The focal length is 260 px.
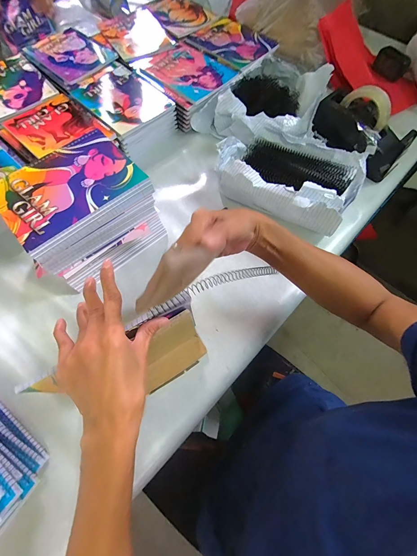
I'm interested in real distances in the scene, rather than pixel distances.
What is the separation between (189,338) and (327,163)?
18.26 inches

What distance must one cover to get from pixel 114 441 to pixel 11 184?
1.269 feet

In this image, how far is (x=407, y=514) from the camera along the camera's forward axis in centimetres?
16.4

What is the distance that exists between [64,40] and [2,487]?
3.167 ft

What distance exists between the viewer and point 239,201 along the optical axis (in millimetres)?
534

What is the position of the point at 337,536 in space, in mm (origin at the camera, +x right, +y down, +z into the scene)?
(93, 186, 186)

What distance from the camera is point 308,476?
0.249 m

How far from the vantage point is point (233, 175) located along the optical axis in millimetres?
486

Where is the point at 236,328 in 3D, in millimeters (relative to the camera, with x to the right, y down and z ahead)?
(46, 84, 432)

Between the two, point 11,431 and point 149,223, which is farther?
point 149,223

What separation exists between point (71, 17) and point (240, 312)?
118.6 cm

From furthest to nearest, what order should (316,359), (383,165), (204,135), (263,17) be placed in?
(316,359), (263,17), (204,135), (383,165)

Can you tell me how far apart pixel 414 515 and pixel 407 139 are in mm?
611

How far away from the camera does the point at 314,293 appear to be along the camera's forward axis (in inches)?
14.39

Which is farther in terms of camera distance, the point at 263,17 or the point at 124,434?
the point at 263,17

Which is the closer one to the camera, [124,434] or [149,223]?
[124,434]

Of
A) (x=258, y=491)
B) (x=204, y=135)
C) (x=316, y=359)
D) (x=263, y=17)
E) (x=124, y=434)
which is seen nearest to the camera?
(x=124, y=434)

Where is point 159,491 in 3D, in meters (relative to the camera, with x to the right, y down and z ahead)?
(-0.097, 0.421, 0.510)

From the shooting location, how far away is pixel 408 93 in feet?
2.413

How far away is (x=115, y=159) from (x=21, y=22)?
0.816 meters

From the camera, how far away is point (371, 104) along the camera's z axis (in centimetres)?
52.6

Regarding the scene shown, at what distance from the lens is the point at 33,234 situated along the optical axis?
1.154ft

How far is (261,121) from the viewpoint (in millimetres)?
590
